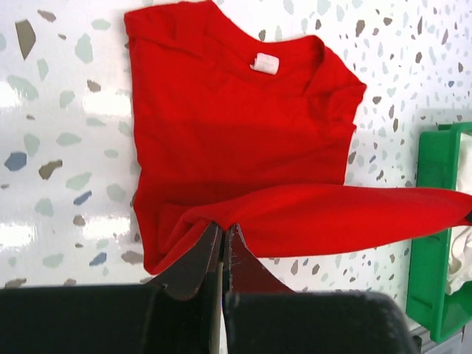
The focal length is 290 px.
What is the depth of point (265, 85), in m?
0.304
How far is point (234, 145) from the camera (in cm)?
29.7
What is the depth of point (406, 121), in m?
0.450
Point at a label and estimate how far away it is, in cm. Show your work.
Position in the image: (266, 63)
Endpoints: (254, 60), (278, 66)
Span in the image = sqrt((278 - 254)^2 + (66 - 60)^2) = 25 px
Actual span ≈ 2.6 cm
Depth = focal length * actual span / span in the image = 290 * 2.6 / 25 = 30.2 cm
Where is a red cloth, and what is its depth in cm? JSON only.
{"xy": [243, 145], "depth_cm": 30.2}
